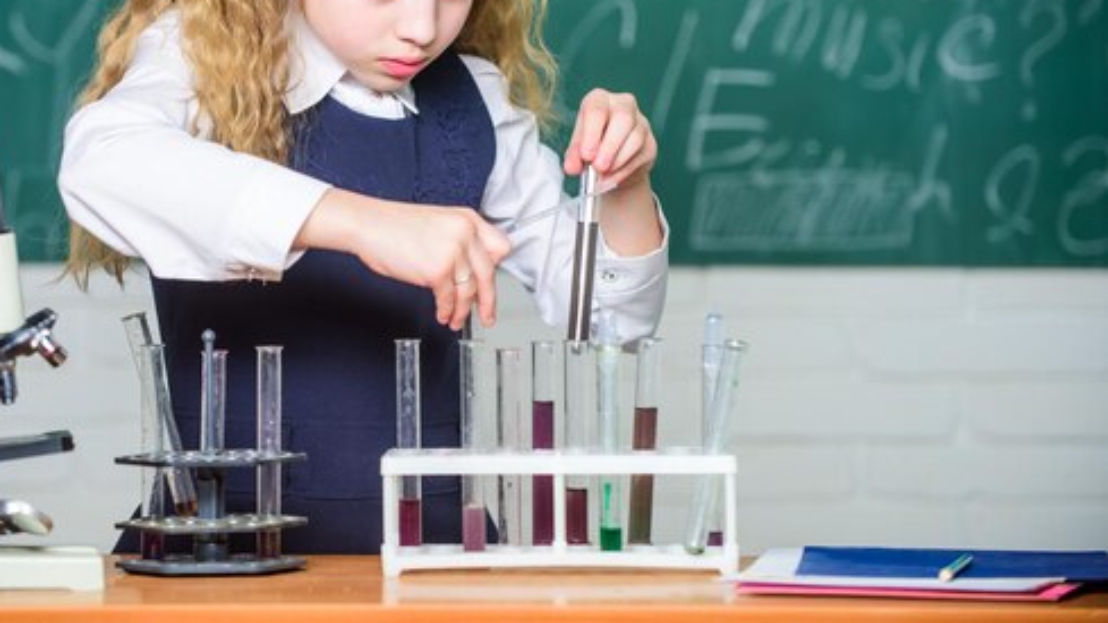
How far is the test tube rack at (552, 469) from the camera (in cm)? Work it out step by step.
Endpoints: (382, 514), (735, 514)
Physical span ≈ 24.2 cm
Span in pixels = 735 - 382 = 353 px
Focal length ≈ 3150 px
Depth = focal length · physical span / span in pixels = 3150 · 24.2 / 353 = 215.9 cm
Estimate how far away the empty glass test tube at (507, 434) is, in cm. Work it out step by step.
Endpoints: (508, 347), (508, 544)
Physical span ≈ 13.8 cm
Span in pixels = 544 - 347 = 197 px
Depth = focal length · physical span / span in pixels = 3150 · 13.8 / 197 = 220.7 cm
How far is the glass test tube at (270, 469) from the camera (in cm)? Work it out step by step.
Endpoints: (269, 345), (268, 557)
Physical span ≈ 15.2 cm
Span in pixels = √((269 - 268)² + (557 - 345)²) = 212 px
Depth = focal length · physical span / span in pixels = 3150 · 15.2 / 212 = 225.8 cm
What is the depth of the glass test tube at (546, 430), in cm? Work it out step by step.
Endpoints: (544, 340), (544, 545)
Physical span ≈ 14.4 cm
Span in pixels = 545 - 340 = 205 px
Depth = focal length · physical span / span in pixels = 3150 · 14.4 / 205 = 221.3 cm
